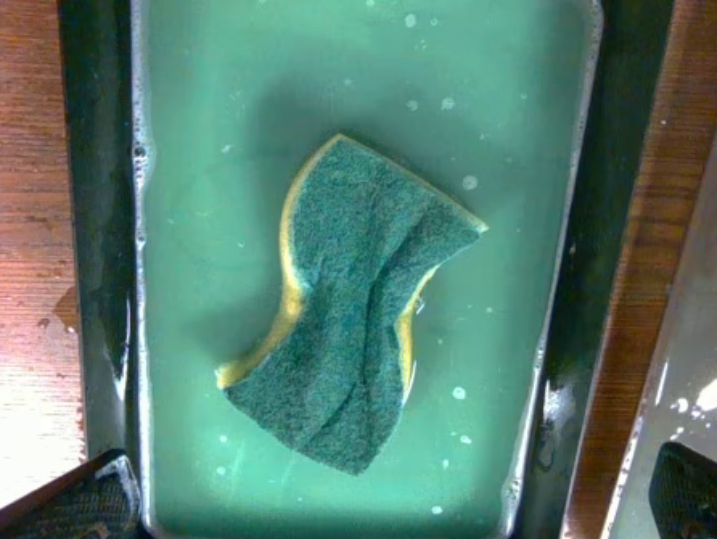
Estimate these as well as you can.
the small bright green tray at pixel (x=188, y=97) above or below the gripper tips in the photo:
above
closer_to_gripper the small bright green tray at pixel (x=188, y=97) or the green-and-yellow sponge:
green-and-yellow sponge
